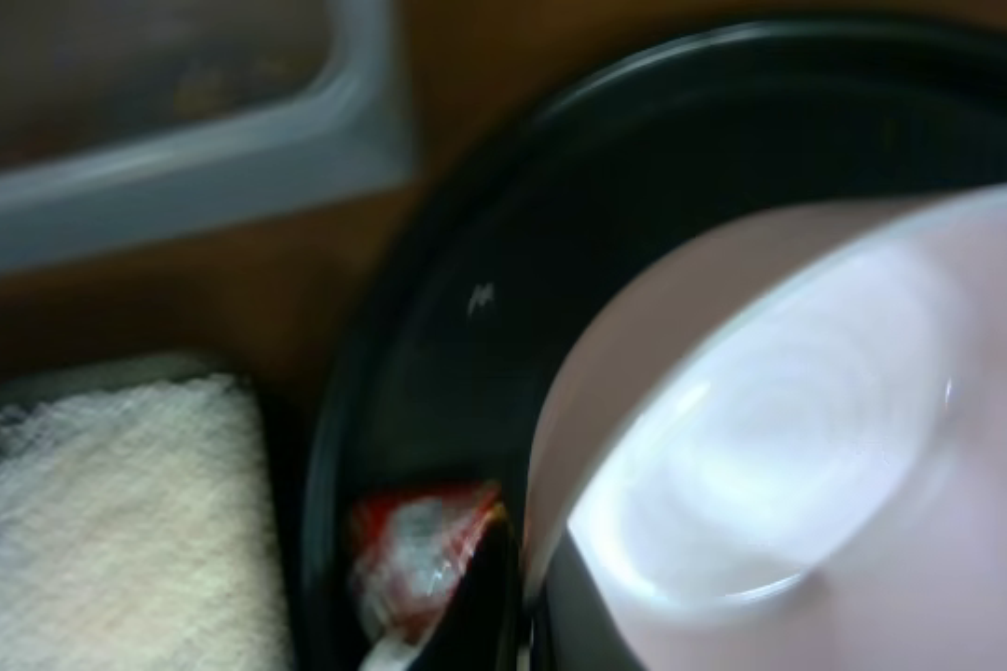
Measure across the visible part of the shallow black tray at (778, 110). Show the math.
Physical size ≈ 28.5 cm
Opposite edges: (308, 475), (990, 33)
Size in the image = √((990 - 308)² + (475 - 33)²) = 813 px
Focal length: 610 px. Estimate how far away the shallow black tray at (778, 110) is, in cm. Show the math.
Distance from the camera = focal length × physical size / size in the image = 610 × 28.5 / 813 = 21.4 cm
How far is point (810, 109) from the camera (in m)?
0.226
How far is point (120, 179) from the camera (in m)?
0.148
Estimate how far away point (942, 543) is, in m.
0.129
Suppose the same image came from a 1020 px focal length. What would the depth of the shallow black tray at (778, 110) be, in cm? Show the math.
Distance from the camera = focal length × physical size / size in the image = 1020 × 28.5 / 813 = 35.8 cm
